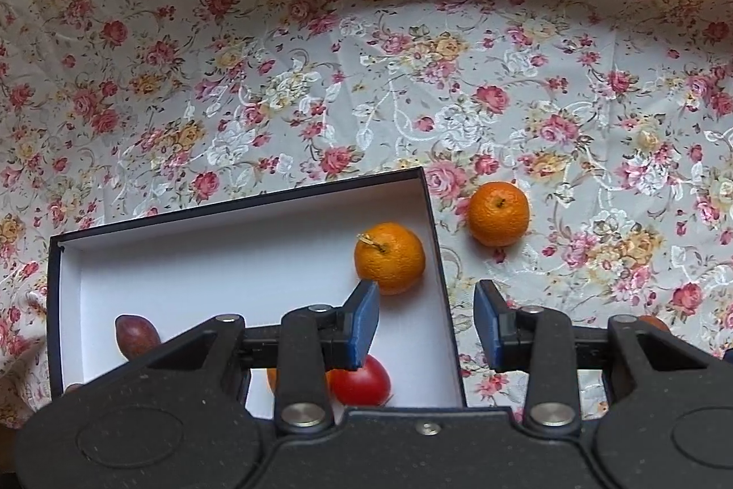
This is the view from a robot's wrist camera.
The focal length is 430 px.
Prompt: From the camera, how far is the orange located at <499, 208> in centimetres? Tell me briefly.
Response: 25.5cm.

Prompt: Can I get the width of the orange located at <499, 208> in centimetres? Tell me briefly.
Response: Something like 3.8cm.

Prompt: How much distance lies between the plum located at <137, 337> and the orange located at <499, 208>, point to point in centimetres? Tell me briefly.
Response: That's roughly 26.7cm.

